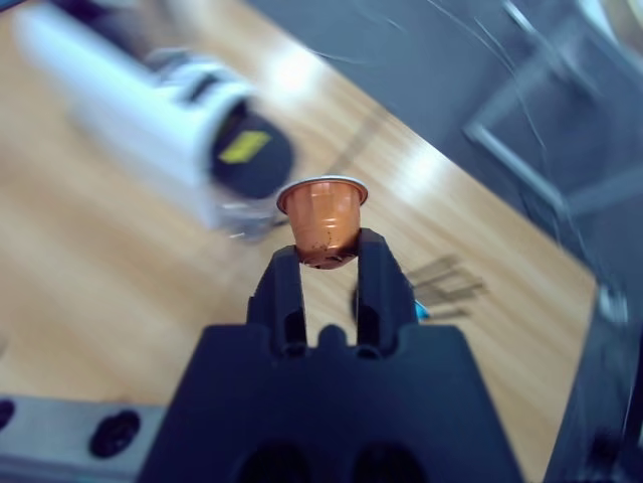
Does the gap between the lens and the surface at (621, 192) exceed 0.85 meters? Yes.
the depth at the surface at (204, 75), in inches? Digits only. 10.4
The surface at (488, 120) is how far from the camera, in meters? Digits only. 1.598
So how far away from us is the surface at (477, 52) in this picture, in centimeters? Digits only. 202.3
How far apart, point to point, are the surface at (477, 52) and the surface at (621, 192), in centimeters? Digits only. 128.0
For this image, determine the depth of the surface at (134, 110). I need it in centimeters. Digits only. 27.1
